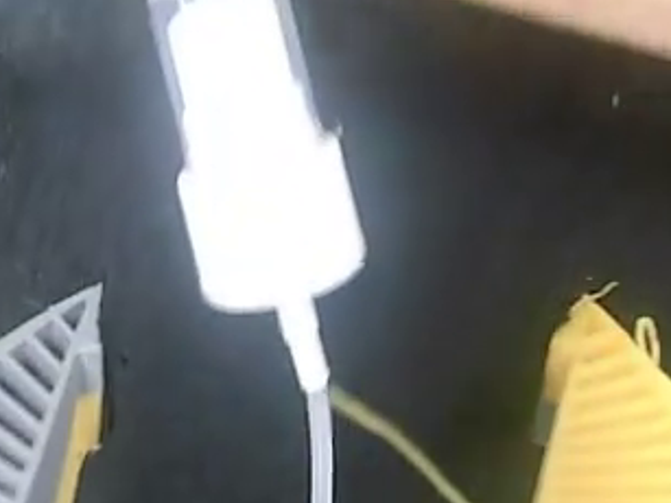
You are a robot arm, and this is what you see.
pixel (5, 394) vs pixel (425, 375) closest: pixel (5, 394)
closer: pixel (595, 351) or pixel (363, 184): pixel (595, 351)
depth reading for pixel (366, 62): 0.145 meters
depth to pixel (256, 359): 0.156 meters
depth at pixel (355, 401): 0.163 meters
